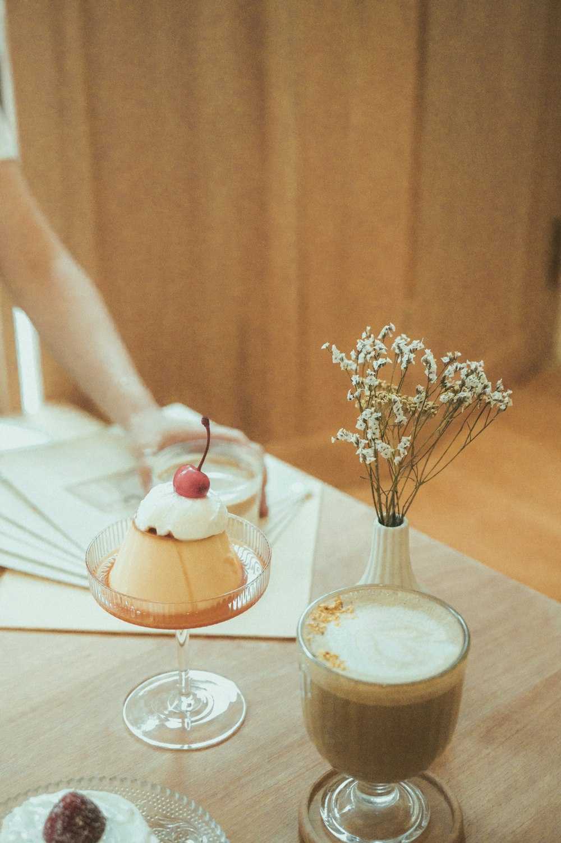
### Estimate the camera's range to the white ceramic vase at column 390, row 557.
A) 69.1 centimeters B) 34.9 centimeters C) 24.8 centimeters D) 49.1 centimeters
A)

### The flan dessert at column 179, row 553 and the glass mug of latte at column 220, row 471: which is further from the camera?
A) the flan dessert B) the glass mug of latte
B)

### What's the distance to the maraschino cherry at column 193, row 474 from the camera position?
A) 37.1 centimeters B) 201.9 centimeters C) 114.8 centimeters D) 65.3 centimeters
D)

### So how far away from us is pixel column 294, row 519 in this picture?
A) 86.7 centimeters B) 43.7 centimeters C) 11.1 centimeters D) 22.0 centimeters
A)

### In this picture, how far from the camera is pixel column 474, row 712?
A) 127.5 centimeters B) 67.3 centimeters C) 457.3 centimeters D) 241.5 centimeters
B)

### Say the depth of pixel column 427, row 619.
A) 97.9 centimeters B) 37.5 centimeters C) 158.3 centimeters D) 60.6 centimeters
D)

